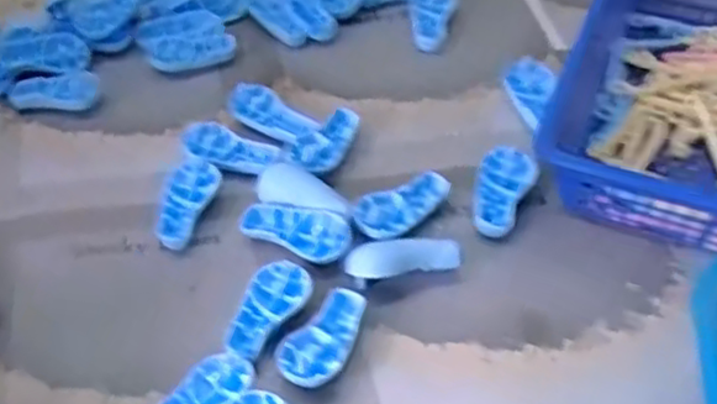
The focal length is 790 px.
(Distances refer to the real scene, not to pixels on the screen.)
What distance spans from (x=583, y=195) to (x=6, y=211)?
0.383 metres

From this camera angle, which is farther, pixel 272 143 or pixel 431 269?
pixel 272 143

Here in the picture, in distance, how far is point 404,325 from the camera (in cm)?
47.0

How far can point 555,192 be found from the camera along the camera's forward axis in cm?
54.2

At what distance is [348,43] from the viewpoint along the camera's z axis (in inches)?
25.55

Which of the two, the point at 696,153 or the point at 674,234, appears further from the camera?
the point at 696,153

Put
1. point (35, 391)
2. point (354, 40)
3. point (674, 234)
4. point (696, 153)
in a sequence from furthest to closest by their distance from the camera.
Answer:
point (354, 40) > point (696, 153) > point (674, 234) > point (35, 391)

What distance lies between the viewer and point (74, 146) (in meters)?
0.561

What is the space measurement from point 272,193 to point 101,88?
0.171 m

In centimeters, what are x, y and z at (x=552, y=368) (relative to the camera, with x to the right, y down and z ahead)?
(10.5, 9.3, 45.8)

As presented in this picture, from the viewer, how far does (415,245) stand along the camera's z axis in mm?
485

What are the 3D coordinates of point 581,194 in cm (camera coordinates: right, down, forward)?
(13.9, -0.3, 54.3)

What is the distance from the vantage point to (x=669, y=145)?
1.920ft

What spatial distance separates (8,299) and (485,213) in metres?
0.305

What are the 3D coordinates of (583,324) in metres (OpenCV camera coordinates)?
(0.127, 0.072, 0.482)

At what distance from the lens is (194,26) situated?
631 millimetres

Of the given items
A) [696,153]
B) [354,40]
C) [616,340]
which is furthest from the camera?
[354,40]

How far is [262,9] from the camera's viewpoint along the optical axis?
2.145 ft

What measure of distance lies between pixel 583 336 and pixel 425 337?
0.291 ft

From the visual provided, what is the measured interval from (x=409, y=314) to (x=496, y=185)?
113 mm

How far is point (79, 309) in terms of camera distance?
1.505 ft

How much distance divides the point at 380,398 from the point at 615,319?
147 mm
